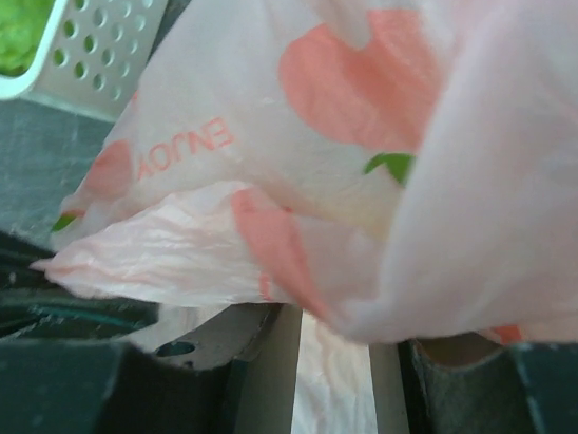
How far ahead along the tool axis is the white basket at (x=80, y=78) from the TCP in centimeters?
12.0 centimetres
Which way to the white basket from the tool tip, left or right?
Left
